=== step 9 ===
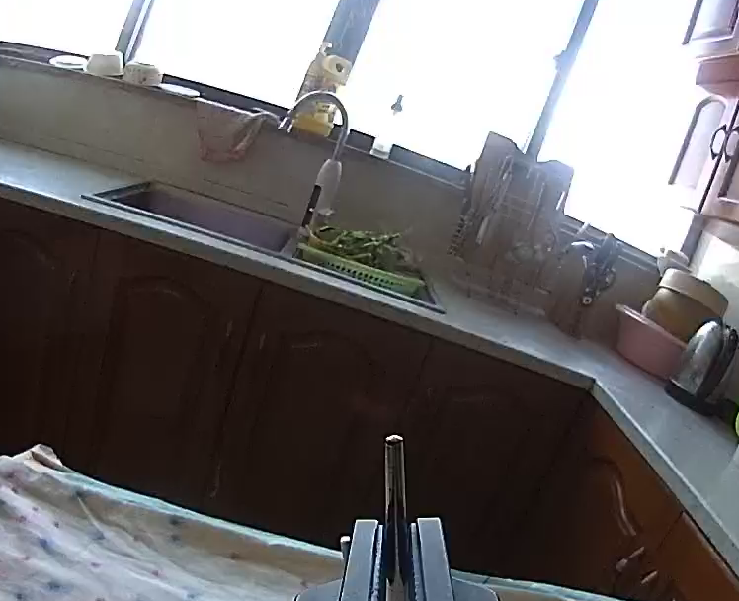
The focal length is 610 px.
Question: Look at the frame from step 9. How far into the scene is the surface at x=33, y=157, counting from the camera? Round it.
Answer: 1.4 m.

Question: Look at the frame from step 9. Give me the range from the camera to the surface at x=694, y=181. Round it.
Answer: 1.5 m.

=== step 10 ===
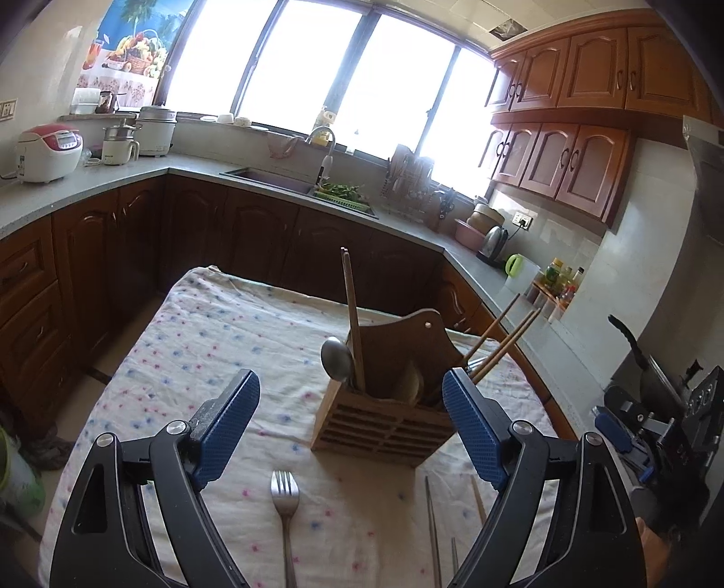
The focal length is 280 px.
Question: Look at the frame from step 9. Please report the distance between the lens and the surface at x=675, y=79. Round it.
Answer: 1.7 m.

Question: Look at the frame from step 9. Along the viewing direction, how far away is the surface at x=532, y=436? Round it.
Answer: 1.2 m.

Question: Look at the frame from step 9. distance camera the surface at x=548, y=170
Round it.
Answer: 1.5 m.

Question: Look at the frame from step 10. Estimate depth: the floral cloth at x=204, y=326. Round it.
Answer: 0.4 m.

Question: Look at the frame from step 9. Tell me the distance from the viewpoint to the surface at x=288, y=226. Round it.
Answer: 1.6 m.

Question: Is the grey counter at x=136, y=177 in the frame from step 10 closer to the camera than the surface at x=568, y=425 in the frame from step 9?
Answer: Yes.

